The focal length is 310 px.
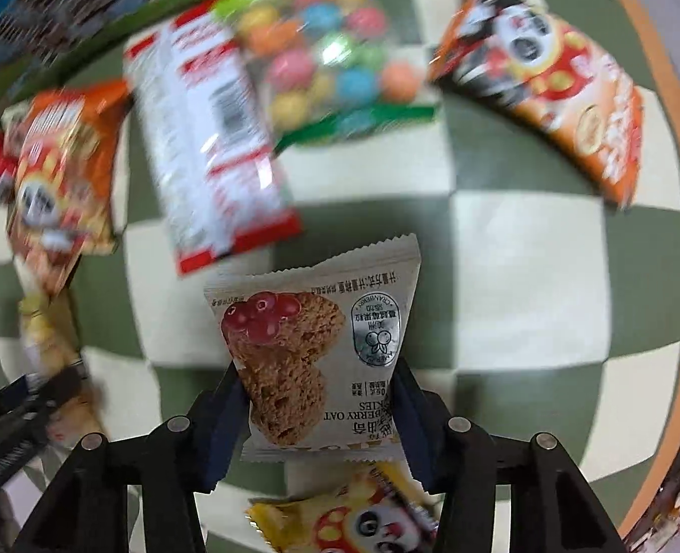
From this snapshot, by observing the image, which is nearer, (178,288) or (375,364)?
(375,364)

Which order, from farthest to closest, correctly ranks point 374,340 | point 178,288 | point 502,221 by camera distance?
point 178,288, point 502,221, point 374,340

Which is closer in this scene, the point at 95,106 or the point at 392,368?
the point at 392,368

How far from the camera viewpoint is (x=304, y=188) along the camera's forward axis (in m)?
0.116

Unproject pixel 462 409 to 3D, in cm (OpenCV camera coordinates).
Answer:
(5.5, 5.7, 11.9)

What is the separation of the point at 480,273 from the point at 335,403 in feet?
0.232

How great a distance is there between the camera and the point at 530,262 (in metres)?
0.105

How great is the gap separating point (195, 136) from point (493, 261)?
0.131m

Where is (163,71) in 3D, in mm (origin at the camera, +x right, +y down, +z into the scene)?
(-82, -100, 106)

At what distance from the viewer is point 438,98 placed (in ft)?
0.340

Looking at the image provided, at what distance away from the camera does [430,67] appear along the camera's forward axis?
0.331 feet

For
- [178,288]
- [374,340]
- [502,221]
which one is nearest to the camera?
[374,340]

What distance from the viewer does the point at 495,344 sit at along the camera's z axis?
11.2 centimetres

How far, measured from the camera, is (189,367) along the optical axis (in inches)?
5.30

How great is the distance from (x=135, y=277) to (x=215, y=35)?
125 millimetres

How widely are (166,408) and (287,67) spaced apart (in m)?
0.179

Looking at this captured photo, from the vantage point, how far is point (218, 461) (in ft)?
0.196

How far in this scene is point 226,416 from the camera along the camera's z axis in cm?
7.3

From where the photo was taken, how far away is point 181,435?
58mm

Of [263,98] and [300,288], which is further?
[263,98]

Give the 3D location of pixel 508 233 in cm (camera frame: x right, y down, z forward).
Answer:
(6.5, -1.7, 10.6)

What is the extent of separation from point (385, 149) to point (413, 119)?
0.058 ft

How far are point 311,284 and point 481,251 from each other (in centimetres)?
6.7
